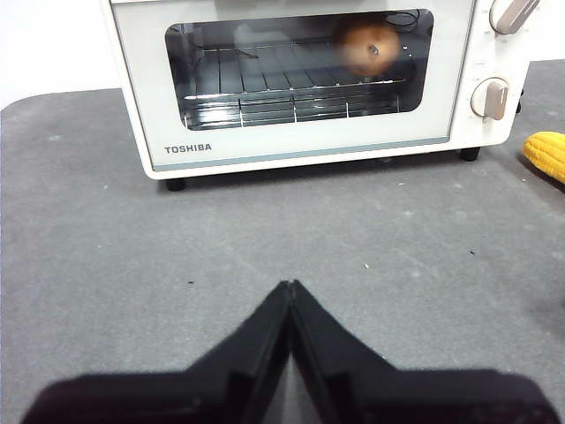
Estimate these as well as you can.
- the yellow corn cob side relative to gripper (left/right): right
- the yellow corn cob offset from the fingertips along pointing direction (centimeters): 29.2
